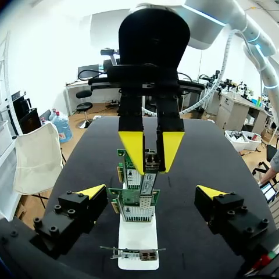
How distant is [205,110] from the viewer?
7.536 feet

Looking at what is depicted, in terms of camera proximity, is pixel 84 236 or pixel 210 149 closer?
pixel 84 236

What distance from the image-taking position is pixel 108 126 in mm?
572

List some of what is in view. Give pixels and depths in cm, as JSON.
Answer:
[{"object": "optical module", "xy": [148, 180], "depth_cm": 13.2}]

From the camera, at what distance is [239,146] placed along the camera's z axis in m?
1.42

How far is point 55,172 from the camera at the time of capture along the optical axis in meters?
0.91

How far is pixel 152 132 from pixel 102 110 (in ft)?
8.29

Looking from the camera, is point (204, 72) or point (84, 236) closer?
point (84, 236)

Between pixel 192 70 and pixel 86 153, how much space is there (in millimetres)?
2932

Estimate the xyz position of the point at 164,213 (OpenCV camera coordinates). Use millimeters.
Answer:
(56, 173, 244)

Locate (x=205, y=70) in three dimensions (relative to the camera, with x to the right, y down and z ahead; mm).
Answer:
(1515, -1670, 2276)

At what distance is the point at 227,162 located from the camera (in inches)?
14.33

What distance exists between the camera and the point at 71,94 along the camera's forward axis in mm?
2470

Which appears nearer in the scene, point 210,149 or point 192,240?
point 192,240

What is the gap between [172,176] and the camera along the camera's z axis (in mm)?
333

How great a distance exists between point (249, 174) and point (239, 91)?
9.301 feet

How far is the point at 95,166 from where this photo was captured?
14.40 inches
